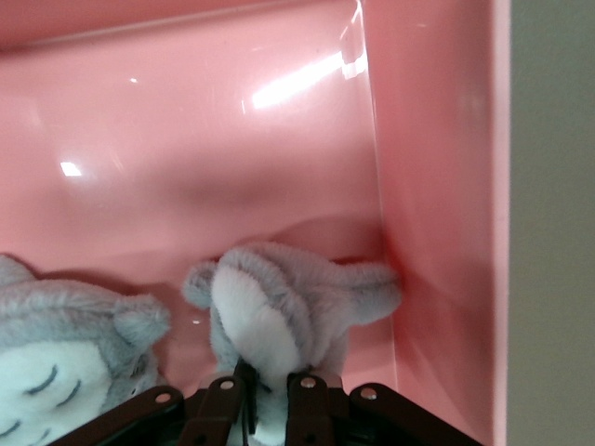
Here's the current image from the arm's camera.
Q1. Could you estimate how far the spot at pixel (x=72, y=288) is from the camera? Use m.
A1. 0.156 m

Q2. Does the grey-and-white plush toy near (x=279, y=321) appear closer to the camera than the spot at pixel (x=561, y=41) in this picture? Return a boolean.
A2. true

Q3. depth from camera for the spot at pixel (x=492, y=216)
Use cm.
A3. 8.5 cm

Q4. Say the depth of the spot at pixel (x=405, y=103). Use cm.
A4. 12.7 cm

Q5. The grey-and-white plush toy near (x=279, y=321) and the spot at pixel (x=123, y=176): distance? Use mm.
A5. 111 mm

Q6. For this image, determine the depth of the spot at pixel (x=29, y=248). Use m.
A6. 0.190 m

